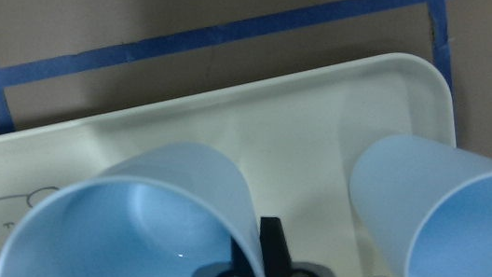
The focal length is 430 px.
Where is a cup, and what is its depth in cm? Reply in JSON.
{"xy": [159, 217], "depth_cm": 20.8}
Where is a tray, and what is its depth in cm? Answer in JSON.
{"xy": [294, 131], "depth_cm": 23.4}
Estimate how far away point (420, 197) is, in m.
0.17
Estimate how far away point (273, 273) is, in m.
0.12
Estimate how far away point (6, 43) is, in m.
0.21
